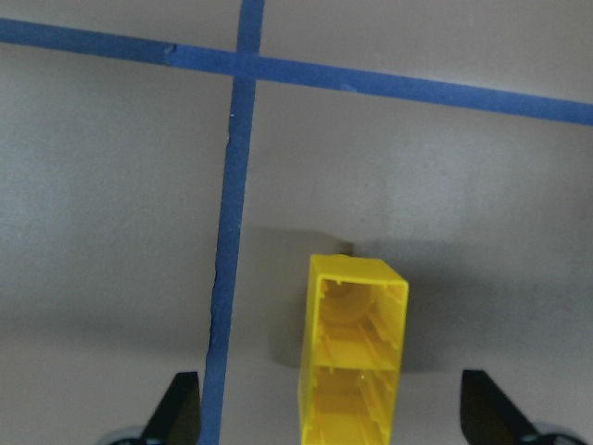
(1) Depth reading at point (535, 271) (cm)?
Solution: 20.6
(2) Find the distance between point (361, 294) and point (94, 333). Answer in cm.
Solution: 12.2
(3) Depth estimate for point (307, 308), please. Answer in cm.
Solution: 18.9
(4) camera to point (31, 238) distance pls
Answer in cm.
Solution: 18.9
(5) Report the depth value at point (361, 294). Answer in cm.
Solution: 18.3
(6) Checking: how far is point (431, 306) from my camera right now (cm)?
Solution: 20.4
